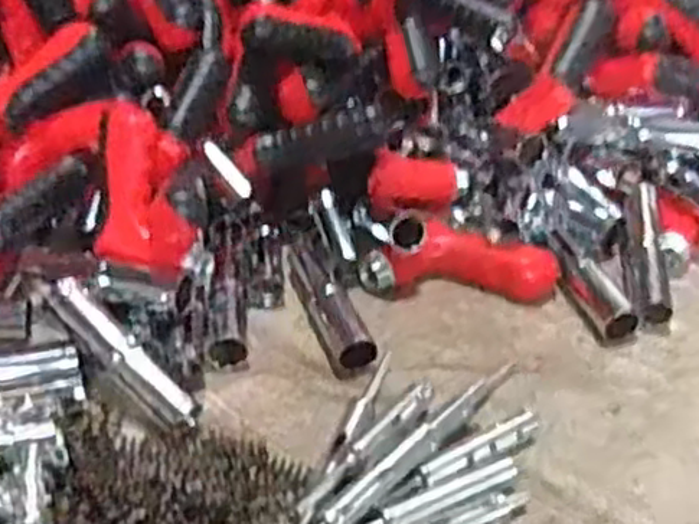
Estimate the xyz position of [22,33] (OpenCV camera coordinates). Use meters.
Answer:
(-0.266, -0.186, 0.754)

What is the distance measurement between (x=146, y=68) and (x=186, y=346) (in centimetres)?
23.0

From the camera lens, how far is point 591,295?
2.258 ft

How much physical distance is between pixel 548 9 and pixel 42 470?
1.884 ft

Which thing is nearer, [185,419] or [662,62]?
[185,419]

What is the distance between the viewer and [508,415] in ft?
1.986

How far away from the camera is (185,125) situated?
705 mm

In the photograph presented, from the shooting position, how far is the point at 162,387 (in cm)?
57.5

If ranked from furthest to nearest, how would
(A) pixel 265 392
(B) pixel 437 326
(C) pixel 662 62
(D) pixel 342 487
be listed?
(C) pixel 662 62 > (B) pixel 437 326 > (A) pixel 265 392 > (D) pixel 342 487

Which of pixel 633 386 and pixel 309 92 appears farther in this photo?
pixel 309 92

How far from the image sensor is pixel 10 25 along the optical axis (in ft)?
2.463

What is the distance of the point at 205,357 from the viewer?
24.39 inches

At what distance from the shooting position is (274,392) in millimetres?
612

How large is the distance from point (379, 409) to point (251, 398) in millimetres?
83

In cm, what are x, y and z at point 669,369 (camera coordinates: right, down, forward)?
(21.7, 7.3, 64.2)

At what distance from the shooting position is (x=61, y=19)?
739 millimetres

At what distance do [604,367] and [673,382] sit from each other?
4.5cm

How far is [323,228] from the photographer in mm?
721

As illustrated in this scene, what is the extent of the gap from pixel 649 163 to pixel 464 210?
0.511 feet

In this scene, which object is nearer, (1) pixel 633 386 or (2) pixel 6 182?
(1) pixel 633 386

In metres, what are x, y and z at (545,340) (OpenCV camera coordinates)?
(0.138, 0.055, 0.664)

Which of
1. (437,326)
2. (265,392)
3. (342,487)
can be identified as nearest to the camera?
(342,487)

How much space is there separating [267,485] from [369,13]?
1.437 ft
